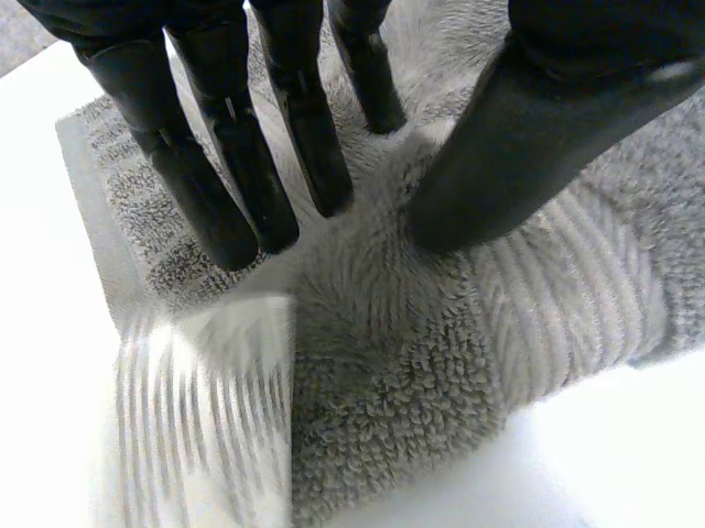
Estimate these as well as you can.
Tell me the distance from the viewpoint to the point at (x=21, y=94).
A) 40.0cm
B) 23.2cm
A)
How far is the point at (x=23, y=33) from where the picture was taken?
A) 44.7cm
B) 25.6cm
A)
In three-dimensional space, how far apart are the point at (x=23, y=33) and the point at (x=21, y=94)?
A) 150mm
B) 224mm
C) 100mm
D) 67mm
C)
